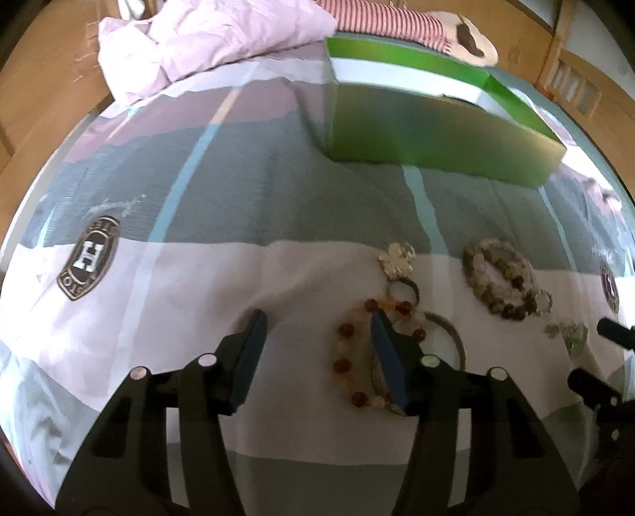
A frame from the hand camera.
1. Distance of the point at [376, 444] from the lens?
9.4 cm.
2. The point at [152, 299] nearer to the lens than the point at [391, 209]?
Yes.
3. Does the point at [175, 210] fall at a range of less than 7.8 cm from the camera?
No.
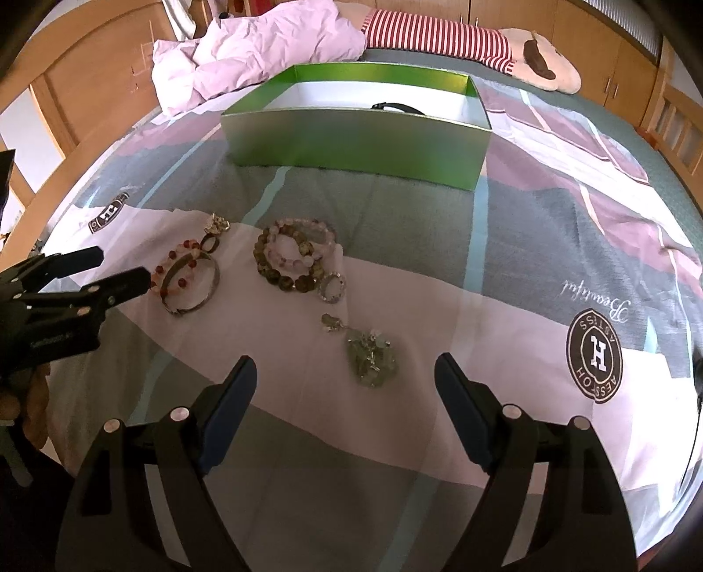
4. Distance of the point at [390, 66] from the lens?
29.1 cm.
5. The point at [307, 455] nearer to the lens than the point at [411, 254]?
Yes.
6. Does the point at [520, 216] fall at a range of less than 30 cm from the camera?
Yes.
